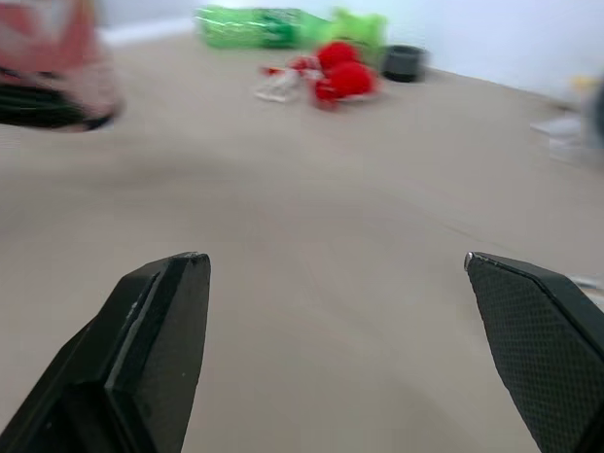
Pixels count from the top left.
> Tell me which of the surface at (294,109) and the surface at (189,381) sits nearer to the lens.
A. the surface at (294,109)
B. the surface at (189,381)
B.
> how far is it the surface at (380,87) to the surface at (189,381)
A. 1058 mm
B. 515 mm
B.
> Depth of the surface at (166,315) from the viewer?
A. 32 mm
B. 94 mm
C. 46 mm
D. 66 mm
D.
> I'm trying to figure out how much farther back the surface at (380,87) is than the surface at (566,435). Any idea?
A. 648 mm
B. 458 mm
B.
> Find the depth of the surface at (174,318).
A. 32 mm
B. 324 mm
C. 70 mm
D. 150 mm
C.
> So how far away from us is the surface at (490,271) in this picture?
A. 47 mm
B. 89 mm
B.
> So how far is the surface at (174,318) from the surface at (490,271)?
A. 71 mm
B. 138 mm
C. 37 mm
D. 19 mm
A.
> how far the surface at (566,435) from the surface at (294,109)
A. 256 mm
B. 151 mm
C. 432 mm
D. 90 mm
C.
